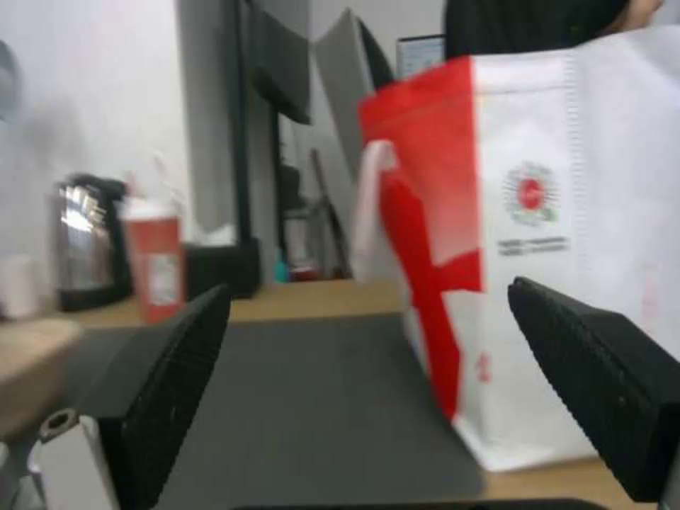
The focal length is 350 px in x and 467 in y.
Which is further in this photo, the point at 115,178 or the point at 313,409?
the point at 115,178

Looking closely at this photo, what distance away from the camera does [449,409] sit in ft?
1.11

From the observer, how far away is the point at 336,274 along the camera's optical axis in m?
3.07

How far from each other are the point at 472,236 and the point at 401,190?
0.268 feet

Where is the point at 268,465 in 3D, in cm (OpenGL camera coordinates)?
(-7.0, -14.9, -32.8)

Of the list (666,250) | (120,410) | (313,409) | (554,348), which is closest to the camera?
(120,410)

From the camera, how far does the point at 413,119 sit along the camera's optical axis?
33.4 cm

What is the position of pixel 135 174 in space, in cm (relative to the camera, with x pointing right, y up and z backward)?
(-54.5, 16.7, -89.9)

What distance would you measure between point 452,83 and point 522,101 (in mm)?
60

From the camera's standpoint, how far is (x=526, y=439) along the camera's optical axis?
0.29 metres

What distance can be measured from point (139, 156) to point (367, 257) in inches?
30.82

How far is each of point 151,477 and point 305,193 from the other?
115.23 inches

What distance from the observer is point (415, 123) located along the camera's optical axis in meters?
0.33

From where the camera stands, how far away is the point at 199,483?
1.033ft

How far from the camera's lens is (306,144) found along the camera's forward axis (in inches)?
115.66

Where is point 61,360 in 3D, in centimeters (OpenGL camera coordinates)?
(-35.6, -9.7, -43.2)

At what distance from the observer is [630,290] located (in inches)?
11.27

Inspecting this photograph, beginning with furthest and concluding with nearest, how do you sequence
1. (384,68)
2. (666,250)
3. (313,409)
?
(384,68) > (313,409) > (666,250)

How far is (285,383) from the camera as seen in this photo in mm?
467

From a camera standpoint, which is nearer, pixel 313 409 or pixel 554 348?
pixel 554 348

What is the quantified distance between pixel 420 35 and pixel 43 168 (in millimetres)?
2568

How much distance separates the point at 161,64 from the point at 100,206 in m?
0.30

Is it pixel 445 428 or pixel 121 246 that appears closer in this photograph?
pixel 445 428
